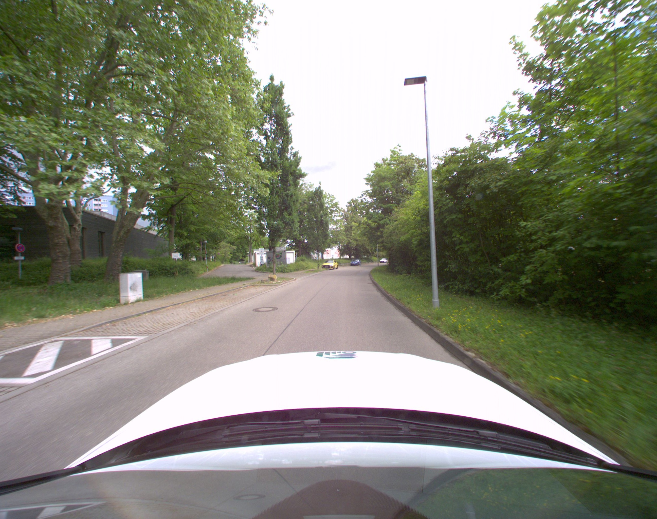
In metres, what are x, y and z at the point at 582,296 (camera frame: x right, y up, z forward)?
(5.19, -0.80, 5.11)

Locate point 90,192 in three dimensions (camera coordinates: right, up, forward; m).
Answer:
(-6.40, 1.69, 6.47)

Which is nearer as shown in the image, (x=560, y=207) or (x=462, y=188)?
(x=560, y=207)

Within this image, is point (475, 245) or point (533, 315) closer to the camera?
point (533, 315)

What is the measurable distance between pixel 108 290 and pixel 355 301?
12.2 metres

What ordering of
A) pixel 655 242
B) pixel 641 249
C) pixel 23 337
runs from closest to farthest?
pixel 641 249, pixel 655 242, pixel 23 337

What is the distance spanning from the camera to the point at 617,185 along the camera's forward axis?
445cm

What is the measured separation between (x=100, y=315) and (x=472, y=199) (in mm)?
11340

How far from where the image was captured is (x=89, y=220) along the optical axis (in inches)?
972

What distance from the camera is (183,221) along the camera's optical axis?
3225 cm

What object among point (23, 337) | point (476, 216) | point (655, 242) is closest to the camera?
point (655, 242)

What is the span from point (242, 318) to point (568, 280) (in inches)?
309

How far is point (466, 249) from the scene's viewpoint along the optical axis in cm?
758

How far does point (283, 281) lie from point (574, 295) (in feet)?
45.7

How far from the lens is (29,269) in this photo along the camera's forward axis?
1879 centimetres

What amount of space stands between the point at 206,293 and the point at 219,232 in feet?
104

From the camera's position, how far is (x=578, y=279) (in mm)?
5123

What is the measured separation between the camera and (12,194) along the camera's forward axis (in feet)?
63.7

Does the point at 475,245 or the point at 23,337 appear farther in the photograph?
the point at 475,245

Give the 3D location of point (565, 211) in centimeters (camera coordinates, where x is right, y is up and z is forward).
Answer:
(428, 84, 453)

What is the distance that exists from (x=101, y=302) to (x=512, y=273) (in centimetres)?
1305

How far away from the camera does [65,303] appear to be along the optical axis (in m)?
8.12

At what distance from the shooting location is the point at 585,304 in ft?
18.5
